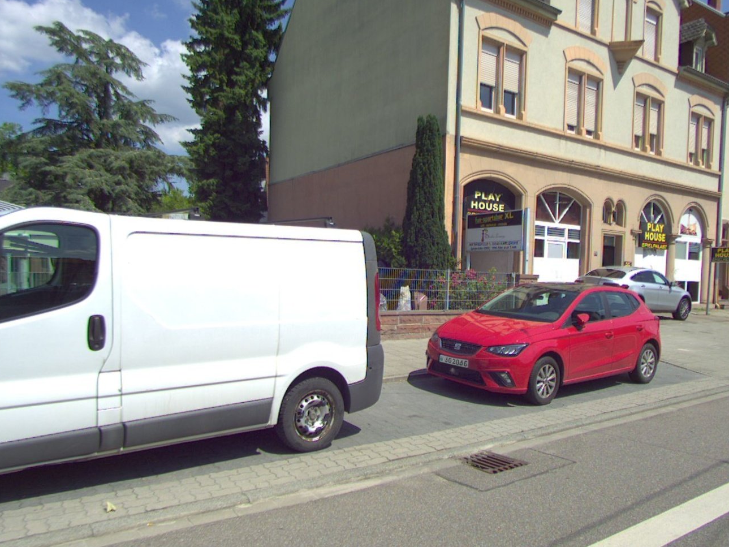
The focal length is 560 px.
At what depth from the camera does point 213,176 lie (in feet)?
83.2

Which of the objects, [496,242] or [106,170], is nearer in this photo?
[496,242]

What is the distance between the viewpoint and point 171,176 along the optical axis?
70176 mm

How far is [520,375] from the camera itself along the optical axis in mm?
6726

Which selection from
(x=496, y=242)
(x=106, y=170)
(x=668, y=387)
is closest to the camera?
(x=668, y=387)

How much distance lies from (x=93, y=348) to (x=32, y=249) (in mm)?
1102

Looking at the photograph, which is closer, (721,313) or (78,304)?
(78,304)

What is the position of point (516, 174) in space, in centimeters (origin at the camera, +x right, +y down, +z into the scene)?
(470, -293, 1746)

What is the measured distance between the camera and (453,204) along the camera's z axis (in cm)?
1605

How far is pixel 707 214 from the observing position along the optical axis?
79.2 feet

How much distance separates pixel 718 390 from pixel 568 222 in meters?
11.9

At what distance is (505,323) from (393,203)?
36.2ft

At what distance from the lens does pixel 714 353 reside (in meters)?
11.3

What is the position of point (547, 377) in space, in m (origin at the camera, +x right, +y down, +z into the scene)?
(2.27, 1.24, 6.95)

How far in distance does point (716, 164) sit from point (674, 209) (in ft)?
12.3

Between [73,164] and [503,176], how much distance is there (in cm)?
4515

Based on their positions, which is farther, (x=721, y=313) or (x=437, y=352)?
(x=721, y=313)

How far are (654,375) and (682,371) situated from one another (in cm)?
126

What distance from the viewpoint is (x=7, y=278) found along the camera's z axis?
3.53 meters

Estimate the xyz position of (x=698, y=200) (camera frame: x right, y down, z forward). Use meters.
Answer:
(13.96, -2.92, 23.66)

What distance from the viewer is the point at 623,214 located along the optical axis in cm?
2092

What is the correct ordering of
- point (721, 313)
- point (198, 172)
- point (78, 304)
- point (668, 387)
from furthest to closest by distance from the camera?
point (198, 172)
point (721, 313)
point (668, 387)
point (78, 304)

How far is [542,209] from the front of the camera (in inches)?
741
